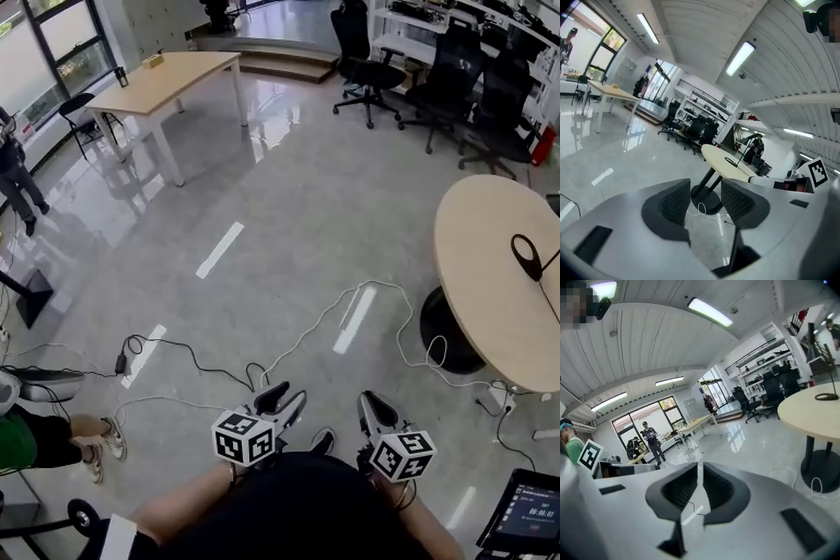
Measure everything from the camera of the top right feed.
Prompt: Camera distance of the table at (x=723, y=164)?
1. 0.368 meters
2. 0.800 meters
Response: 2. 0.800 meters

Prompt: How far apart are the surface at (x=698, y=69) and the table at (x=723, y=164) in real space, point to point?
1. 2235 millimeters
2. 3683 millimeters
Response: 2. 3683 millimeters

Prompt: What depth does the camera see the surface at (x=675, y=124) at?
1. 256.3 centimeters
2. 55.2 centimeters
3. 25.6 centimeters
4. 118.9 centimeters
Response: 1. 256.3 centimeters

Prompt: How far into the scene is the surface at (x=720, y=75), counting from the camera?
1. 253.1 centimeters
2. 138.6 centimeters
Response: 1. 253.1 centimeters

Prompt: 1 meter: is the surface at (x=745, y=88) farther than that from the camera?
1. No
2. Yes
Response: 2. Yes

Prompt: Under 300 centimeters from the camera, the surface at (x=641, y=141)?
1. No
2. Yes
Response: 2. Yes

